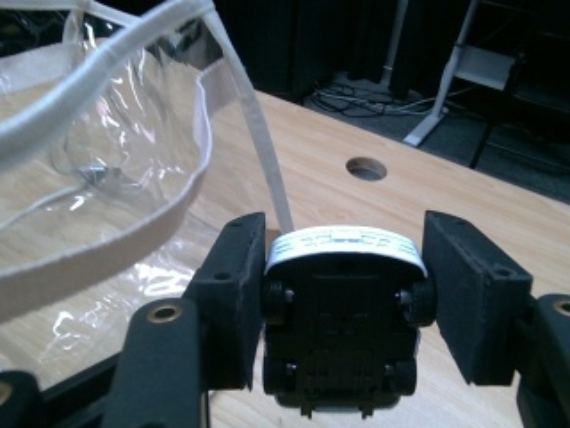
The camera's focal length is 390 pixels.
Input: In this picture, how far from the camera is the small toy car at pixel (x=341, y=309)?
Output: 91 mm.
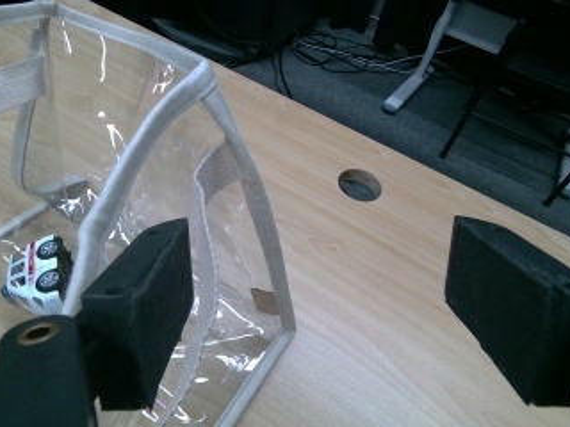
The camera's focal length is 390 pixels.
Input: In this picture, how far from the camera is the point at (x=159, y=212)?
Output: 359 mm.
